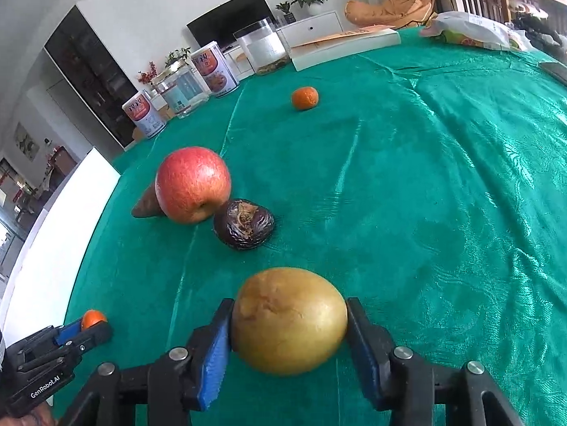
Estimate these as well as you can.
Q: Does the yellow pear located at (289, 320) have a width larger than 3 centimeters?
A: yep
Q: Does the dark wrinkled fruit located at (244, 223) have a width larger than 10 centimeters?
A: nope
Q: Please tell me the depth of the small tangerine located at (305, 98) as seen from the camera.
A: Estimated at 26.3 centimeters.
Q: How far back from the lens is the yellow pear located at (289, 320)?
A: Around 9.2 centimeters.
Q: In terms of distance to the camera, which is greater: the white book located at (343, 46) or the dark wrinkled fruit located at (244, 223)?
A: The white book, by depth.
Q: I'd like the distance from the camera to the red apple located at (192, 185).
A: 18.1 centimeters or so.
